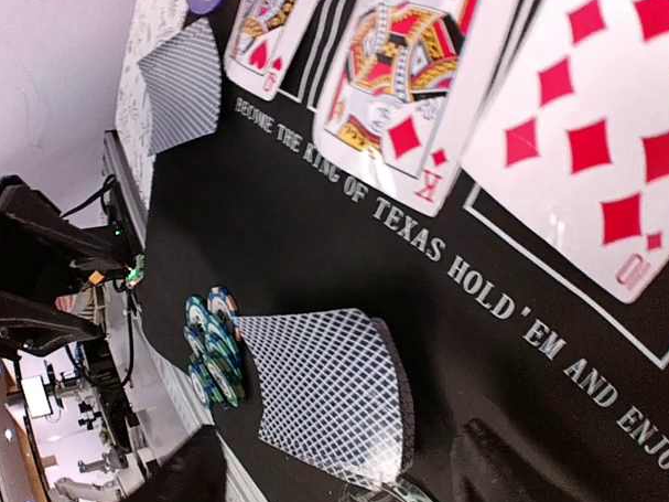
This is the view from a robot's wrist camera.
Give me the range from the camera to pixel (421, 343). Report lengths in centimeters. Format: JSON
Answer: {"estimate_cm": 11.9}
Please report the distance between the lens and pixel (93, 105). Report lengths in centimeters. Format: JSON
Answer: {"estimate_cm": 44.2}
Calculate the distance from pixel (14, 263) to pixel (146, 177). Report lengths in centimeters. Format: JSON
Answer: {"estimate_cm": 18.1}
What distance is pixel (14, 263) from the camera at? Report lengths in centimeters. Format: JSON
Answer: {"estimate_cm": 16.2}
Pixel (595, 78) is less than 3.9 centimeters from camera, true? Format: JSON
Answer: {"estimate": false}
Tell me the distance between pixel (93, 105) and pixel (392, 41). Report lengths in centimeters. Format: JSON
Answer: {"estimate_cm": 52.6}
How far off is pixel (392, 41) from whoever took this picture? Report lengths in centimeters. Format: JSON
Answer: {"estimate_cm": 9.9}
